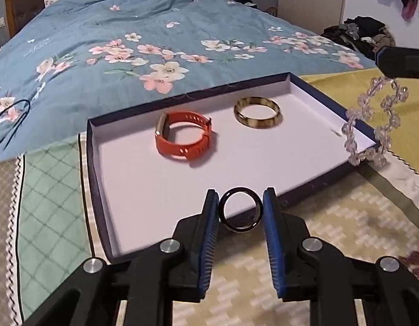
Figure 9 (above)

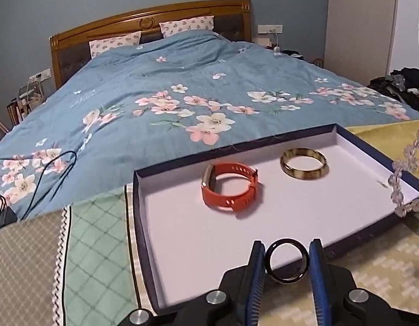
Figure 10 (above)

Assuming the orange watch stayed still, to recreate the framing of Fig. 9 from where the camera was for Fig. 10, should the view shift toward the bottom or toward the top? Toward the bottom.
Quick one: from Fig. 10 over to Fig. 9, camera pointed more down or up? Down.
